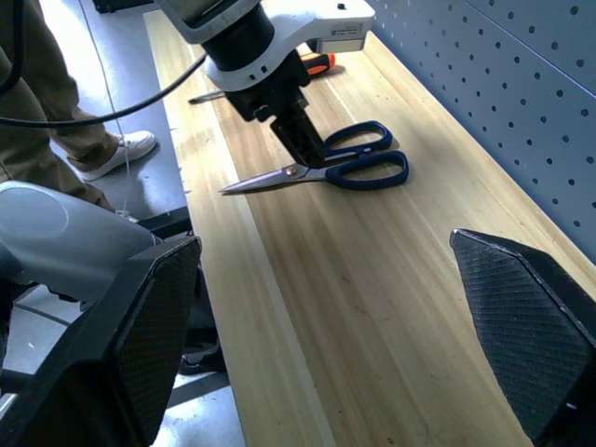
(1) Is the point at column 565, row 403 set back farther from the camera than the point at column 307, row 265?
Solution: no
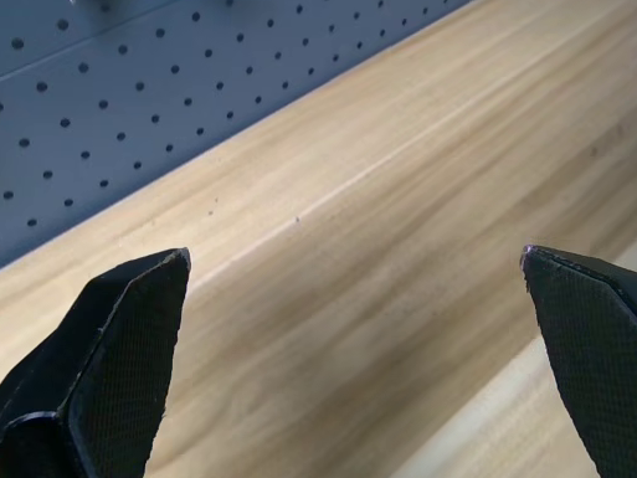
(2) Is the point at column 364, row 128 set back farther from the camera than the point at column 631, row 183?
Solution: yes
